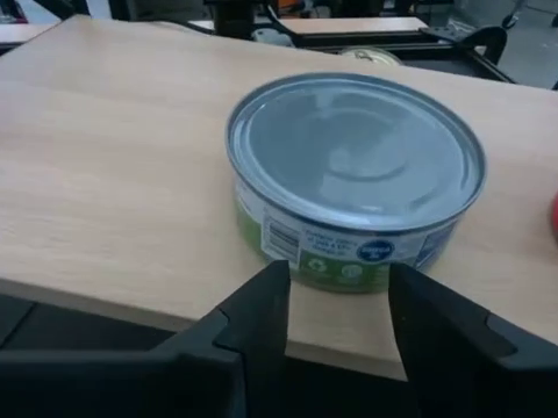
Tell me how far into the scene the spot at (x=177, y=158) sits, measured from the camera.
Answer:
Estimated at 162 millimetres.
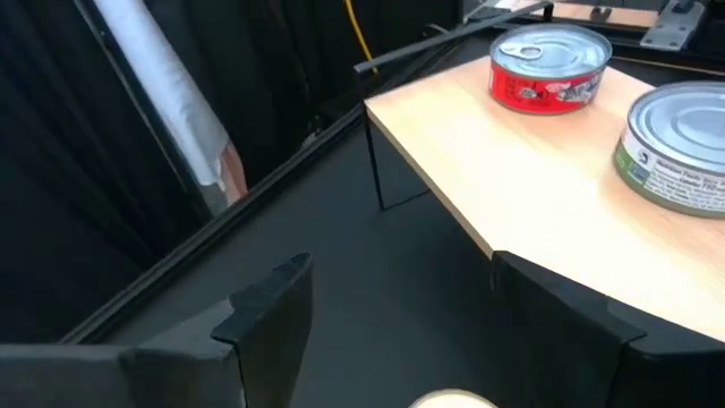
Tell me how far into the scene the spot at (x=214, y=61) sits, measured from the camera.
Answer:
Estimated at 1226 millimetres.
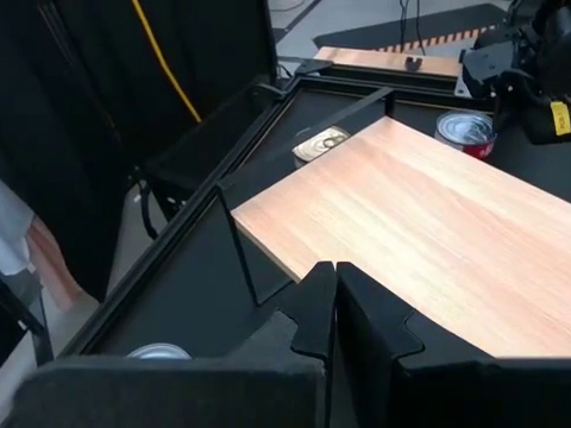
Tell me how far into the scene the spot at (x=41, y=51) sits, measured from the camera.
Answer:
Estimated at 1377 millimetres.
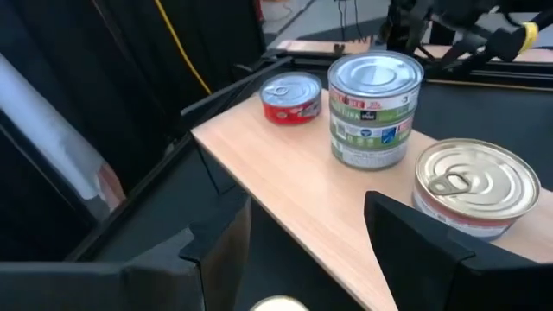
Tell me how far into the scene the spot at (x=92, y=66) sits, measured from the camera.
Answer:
Estimated at 1291 millimetres.
